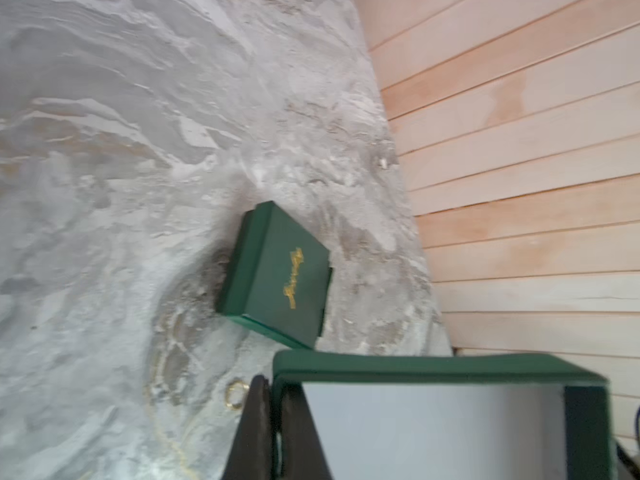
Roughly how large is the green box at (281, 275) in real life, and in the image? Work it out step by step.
True size ≈ 8.2 cm
Opposite edges: (264, 334), (297, 223)
Apparent size = √((297 − 264)² + (334 − 223)²) = 116 px
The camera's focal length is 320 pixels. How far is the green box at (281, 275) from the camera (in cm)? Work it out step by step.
Depth = focal length × true size ÷ apparent size = 320 × 8.2 ÷ 116 = 22.6 cm
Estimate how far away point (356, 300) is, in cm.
38.0
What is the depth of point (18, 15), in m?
0.172
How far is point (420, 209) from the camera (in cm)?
63.3
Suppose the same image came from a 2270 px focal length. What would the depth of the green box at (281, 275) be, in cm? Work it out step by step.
Depth = focal length × true size ÷ apparent size = 2270 × 8.2 ÷ 116 = 160.5 cm
